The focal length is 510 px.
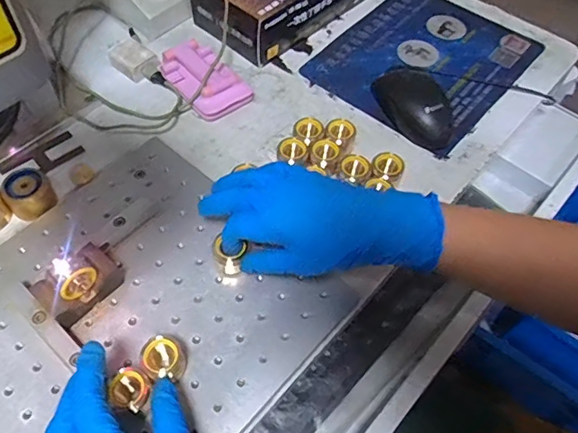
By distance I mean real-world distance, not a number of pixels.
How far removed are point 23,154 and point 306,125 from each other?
0.29 metres

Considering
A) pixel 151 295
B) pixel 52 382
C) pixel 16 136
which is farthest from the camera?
pixel 16 136

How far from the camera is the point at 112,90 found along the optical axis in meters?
0.56

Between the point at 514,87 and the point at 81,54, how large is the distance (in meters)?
0.50

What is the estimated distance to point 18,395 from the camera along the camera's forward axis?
0.37 meters

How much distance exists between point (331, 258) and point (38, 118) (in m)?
0.35

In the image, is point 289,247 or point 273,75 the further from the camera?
point 273,75

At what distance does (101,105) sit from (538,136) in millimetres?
507

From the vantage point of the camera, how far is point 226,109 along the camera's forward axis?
538 mm

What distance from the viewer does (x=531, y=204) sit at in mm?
615

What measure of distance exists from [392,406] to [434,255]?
0.16 metres

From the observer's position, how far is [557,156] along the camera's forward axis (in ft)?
2.00

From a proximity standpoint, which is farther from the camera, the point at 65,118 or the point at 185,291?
the point at 65,118

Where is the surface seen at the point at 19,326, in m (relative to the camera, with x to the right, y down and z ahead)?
(-0.218, 0.089, 0.397)

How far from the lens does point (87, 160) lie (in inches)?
19.73

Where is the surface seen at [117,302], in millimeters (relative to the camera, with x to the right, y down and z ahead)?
(-144, 72, 417)

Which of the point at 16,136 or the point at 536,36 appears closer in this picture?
the point at 16,136

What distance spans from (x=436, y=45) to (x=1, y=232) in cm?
53.0

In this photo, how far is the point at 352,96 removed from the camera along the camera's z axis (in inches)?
22.68

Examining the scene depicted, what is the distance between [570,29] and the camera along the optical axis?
43.85 inches

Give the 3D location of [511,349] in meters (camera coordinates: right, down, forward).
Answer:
(0.275, 0.166, 0.643)

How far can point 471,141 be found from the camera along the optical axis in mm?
544

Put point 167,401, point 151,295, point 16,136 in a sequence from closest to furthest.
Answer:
point 167,401 → point 151,295 → point 16,136
